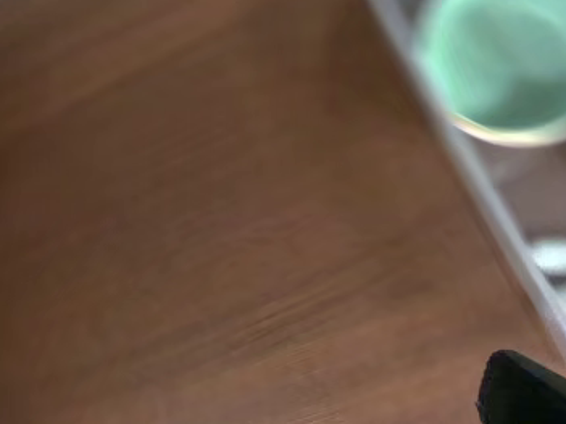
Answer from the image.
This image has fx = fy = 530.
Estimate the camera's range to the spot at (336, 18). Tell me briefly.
Estimated at 44.2 cm.
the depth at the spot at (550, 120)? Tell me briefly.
Estimated at 37.3 cm.
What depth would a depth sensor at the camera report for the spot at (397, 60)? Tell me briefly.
Around 43.0 cm.
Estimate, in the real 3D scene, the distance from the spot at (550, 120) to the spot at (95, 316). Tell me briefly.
They're about 39.1 cm apart.
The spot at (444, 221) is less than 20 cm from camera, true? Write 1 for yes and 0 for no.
0
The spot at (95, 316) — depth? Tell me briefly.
It's about 45.4 cm away.
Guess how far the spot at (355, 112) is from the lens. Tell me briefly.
43.1 cm.
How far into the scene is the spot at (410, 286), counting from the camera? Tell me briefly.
Somewhere near 40.8 cm.
